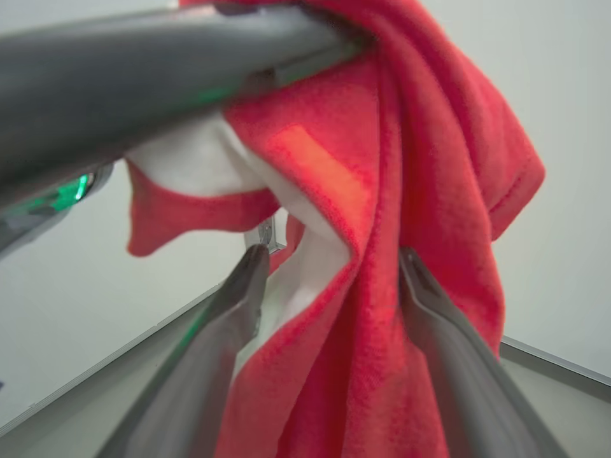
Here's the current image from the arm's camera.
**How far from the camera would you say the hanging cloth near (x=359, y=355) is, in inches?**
~3.7 inches.

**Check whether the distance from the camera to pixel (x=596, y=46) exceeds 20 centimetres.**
Yes.

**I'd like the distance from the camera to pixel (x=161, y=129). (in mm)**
~68 millimetres.

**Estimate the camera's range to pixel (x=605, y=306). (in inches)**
~19.8 inches.

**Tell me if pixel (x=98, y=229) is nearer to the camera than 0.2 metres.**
No.

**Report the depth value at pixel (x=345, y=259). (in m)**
~0.089 metres.

